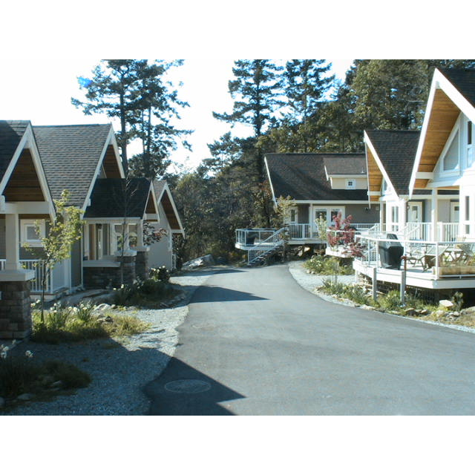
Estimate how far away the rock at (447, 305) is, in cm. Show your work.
Edges: (438, 303), (454, 305)
True size ≈ 40.0 cm
Size in the image = √((454 − 438)² + (305 − 303)²) = 16 px
Focal length ≈ 530 px
Depth = focal length × true size / size in the image = 530 × 40.0 / 16 = 1325.0 cm
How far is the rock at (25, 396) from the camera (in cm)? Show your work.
Edges: (16, 398), (34, 395)
True size ≈ 24.4 cm
Size in the image = √((34 − 16)² + (398 − 395)²) = 18 px
Depth = focal length × true size / size in the image = 530 × 24.4 / 18 = 718.4 cm
